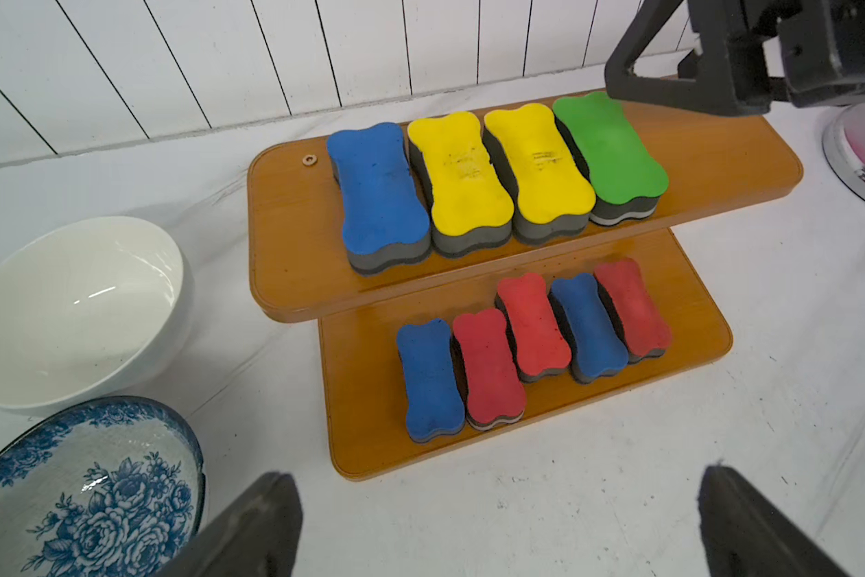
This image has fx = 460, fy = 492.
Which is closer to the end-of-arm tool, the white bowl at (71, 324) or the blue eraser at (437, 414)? blue eraser
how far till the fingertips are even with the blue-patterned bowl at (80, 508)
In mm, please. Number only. 101
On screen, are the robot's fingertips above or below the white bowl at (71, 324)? below
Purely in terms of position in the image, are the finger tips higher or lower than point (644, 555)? higher
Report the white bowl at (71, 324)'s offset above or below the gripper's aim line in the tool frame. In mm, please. 109 down
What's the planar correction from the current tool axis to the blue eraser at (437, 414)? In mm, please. 29 left and 136 down
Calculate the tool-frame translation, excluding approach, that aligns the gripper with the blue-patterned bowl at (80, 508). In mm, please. 227 left and 161 down
